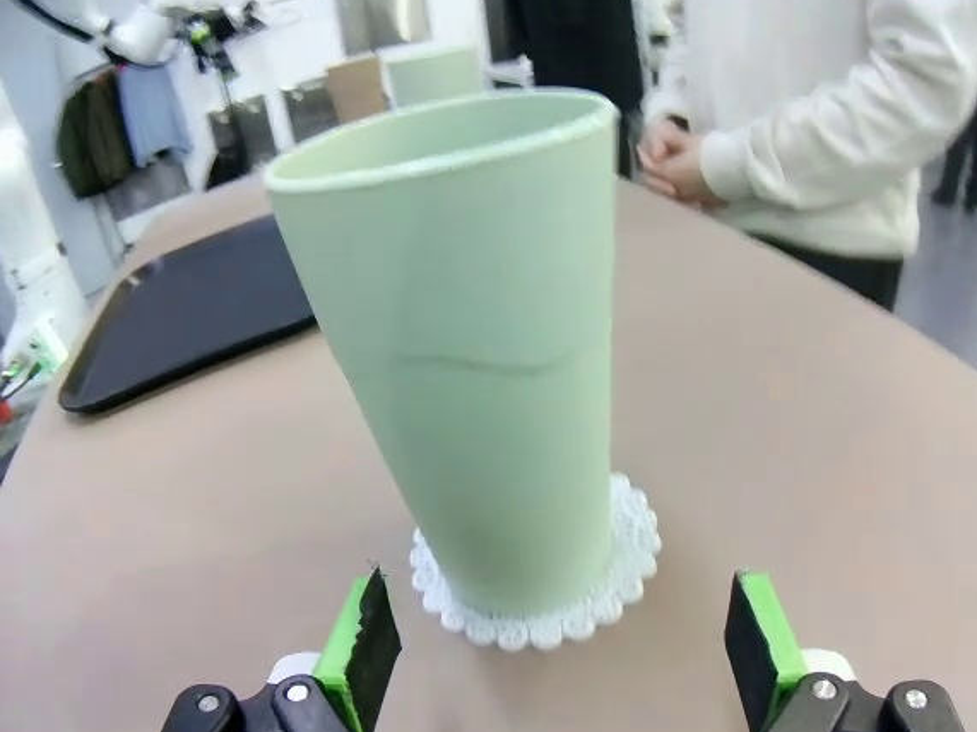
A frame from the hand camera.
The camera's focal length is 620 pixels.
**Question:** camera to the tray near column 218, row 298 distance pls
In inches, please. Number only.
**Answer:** 19

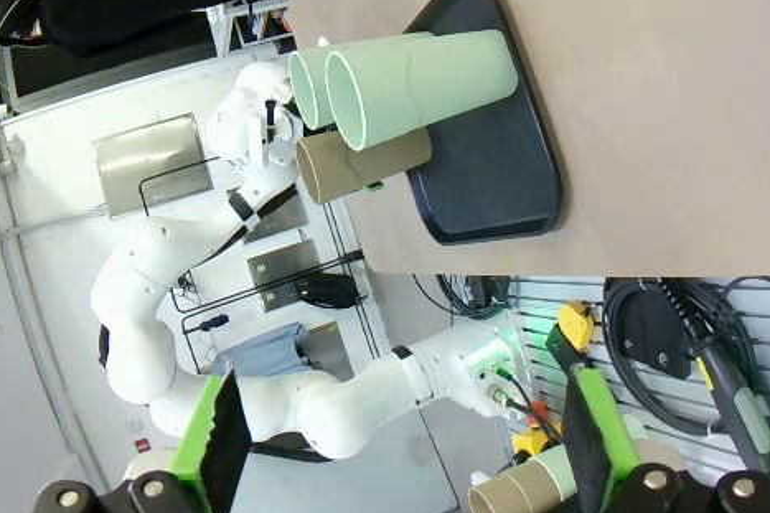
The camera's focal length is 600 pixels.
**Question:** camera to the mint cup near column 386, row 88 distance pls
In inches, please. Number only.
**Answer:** 18

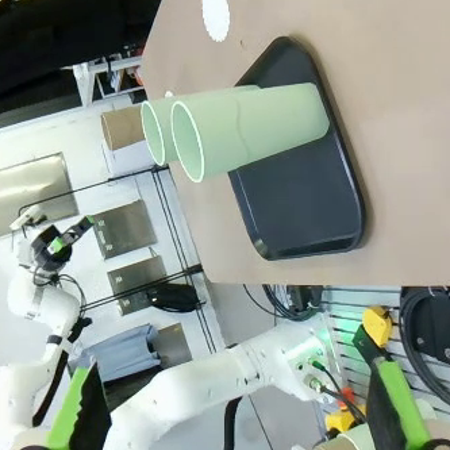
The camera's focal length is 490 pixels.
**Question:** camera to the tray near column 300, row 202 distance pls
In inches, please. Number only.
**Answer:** 26

